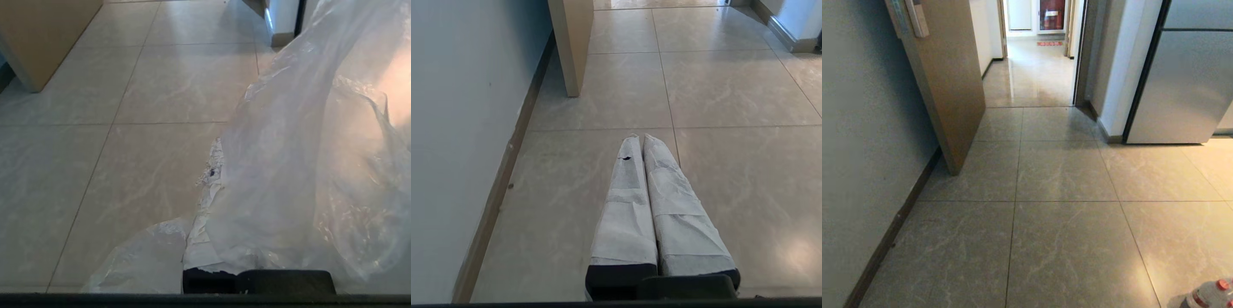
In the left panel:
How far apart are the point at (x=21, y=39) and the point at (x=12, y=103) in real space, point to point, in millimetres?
approximately 284 millimetres
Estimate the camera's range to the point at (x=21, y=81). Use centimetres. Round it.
approximately 127 centimetres
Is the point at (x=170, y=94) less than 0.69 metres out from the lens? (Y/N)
N
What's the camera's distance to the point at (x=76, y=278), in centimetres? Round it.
approximately 75 centimetres
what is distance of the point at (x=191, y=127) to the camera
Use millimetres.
approximately 1091 millimetres
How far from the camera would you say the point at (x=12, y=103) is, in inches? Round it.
approximately 50 inches
